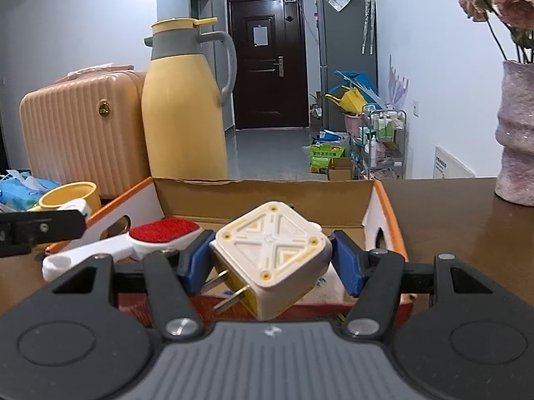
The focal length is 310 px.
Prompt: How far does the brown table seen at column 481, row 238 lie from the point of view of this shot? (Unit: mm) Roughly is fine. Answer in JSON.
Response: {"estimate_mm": 340}

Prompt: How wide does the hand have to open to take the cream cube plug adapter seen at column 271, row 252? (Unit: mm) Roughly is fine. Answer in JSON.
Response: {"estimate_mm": 45}

